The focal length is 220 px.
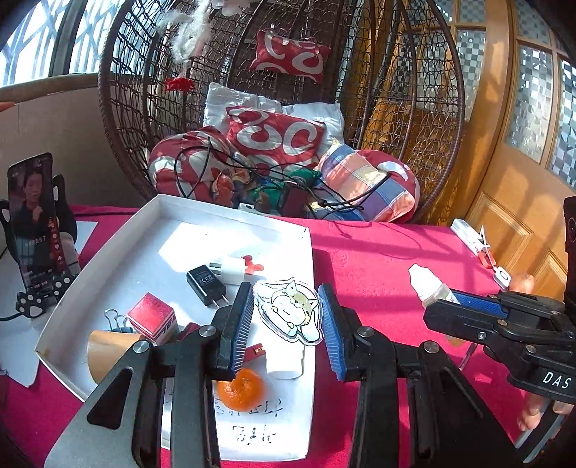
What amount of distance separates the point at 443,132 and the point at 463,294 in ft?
2.286

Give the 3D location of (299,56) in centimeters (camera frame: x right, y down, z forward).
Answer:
(4.9, -69.4, 67.5)

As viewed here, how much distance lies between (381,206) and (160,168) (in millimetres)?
499

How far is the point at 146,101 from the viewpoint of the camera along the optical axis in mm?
419

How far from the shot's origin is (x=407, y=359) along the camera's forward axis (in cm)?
6.4

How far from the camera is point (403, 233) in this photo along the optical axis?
19.19 inches

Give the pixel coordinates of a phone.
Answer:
(32, 224)

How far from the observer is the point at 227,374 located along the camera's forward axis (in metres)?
0.065

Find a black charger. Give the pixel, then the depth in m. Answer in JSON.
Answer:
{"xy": [206, 287], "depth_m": 0.227}

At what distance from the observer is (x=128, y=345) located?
122 mm

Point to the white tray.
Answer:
(116, 231)

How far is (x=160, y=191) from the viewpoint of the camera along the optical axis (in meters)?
0.362

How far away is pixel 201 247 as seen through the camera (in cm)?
30.4

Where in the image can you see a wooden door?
(525, 143)

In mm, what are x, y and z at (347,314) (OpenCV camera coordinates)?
(27, 36, 93)

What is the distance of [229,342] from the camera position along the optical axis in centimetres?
7.4

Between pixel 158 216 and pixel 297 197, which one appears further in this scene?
pixel 297 197

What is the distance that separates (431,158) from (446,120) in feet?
0.484

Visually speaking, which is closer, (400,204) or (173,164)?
(173,164)

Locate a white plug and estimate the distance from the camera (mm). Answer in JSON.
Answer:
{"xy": [231, 269], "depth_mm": 253}

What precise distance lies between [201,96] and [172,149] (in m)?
0.456

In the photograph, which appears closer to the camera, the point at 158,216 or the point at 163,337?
the point at 163,337

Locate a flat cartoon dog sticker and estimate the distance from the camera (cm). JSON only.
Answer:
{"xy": [290, 311], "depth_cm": 11.3}
